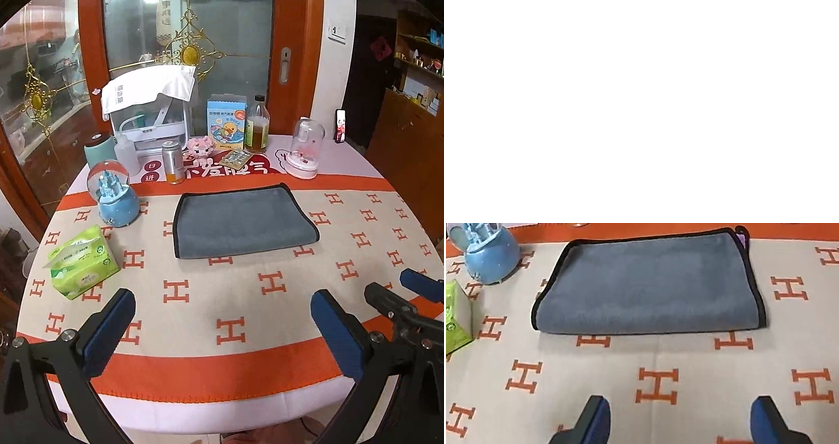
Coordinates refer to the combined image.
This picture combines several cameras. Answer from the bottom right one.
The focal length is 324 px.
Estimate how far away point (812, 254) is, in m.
0.466
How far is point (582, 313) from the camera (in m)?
0.396
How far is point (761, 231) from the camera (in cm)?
50.6
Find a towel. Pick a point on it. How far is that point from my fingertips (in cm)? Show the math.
Where the fingertips would meet: pixel (682, 407), depth ≈ 12.9 cm
Towel: pixel (650, 286), depth ≈ 43.1 cm
Forward = object depth − fingertip depth = 43.1 − 12.9 = 30.2 cm
Right of the fingertips ≈ -4.0 cm
Down from the fingertips ≈ -7.9 cm
Straight-line distance = √(forward² + right² + down²) = √(30.2² + (-4.0)² + (-7.9)²) = 31.5 cm
